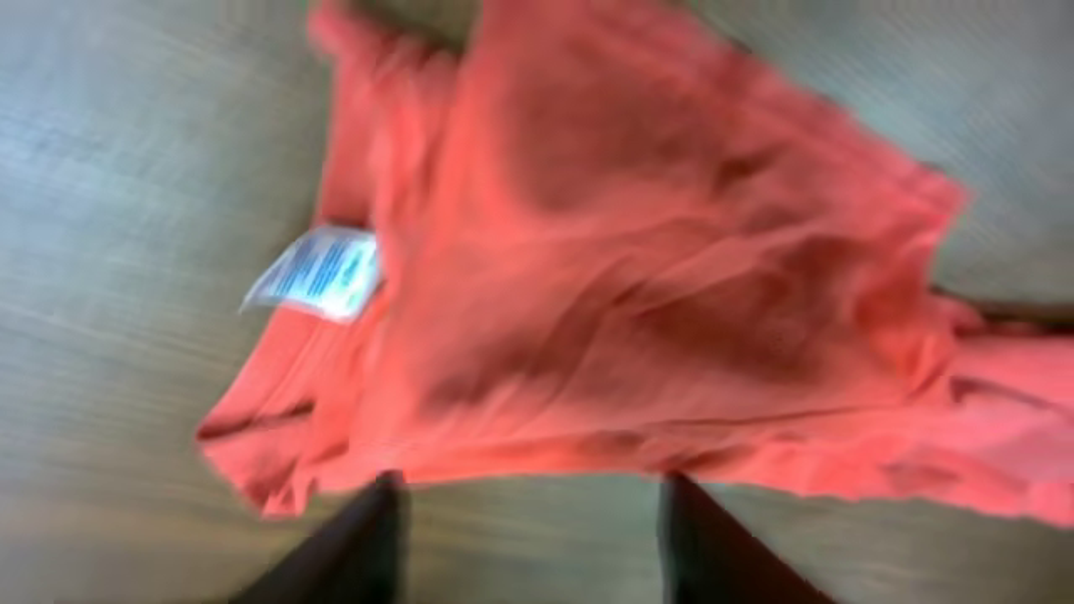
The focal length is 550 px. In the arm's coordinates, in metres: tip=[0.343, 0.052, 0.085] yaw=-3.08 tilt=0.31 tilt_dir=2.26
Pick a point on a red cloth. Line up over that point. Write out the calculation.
Red cloth: pixel (655, 309)
Where the gripper would land: (483, 237)
Error right in the picture: about 0.058 m
Error up in the picture: about -0.037 m
Picture right, in the arm's axes = (cos(yaw), sin(yaw)) = (cos(-3.08), sin(-3.08)) = (-0.998, -0.062)
Picture up, in the arm's axes = (-sin(yaw), cos(yaw)) = (0.062, -0.998)
Move = error right * picture right + error up * picture up = 0.058 * (-0.998, -0.062) + (-0.037) * (0.062, -0.998) = (-0.060, 0.033) m
Target = tip + move = (0.343, 0.052) + (-0.060, 0.033) = (0.283, 0.085) m
Distance to move = sqrt((-0.060)^2 + 0.033^2) = 0.068 m
Lined up before the move (within 0.02 m)? 0.068 >= 0.02, so no
